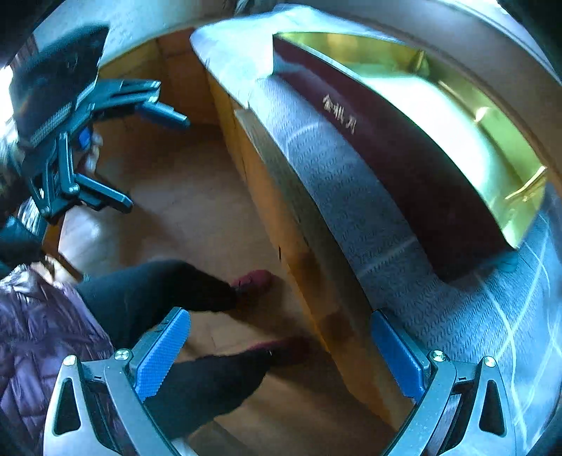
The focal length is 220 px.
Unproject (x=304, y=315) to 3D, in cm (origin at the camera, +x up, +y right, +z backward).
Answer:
(-24.8, 7.7, -72.1)

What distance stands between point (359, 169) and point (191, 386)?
357 mm

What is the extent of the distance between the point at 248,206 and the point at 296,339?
56.5 cm

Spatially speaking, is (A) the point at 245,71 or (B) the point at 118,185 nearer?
(A) the point at 245,71

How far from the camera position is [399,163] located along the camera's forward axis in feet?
0.289

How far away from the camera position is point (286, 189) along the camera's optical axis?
0.129 m

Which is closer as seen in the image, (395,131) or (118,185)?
(395,131)

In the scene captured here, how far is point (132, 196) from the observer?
96.7 cm

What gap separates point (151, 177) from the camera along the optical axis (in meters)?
1.005

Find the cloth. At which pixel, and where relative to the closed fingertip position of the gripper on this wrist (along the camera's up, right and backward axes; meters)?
(351, 196), offset (0.062, 0.037, 0.017)

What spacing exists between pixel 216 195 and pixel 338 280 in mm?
923

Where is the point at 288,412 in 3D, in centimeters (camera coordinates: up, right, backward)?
(-59.9, 2.3, -59.8)

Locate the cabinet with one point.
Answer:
(299,246)

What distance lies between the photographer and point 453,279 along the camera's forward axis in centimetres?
8.1

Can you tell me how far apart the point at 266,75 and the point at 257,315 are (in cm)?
70.8

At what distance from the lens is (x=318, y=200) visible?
11.8cm

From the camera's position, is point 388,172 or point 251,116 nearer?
point 388,172

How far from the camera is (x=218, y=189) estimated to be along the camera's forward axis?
3.108 ft

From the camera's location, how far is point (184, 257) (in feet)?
2.758
